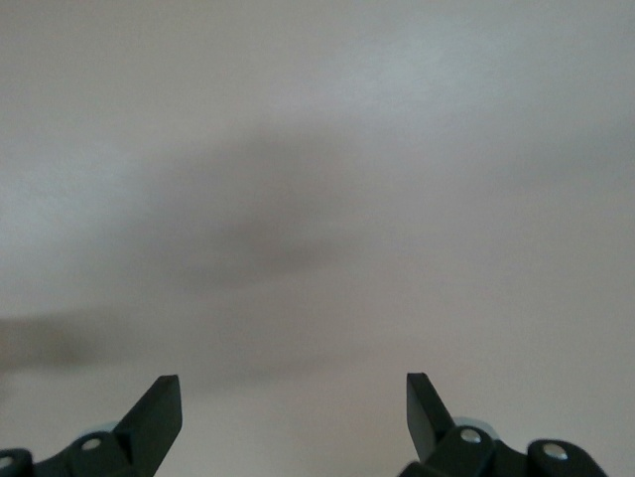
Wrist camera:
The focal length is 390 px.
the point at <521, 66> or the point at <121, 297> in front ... point at <521, 66>
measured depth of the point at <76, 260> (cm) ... 42.9
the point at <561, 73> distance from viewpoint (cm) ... 35.2
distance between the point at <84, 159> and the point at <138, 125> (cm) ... 7.0
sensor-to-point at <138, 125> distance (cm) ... 38.3
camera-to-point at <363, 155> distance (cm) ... 38.2
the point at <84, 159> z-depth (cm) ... 39.5
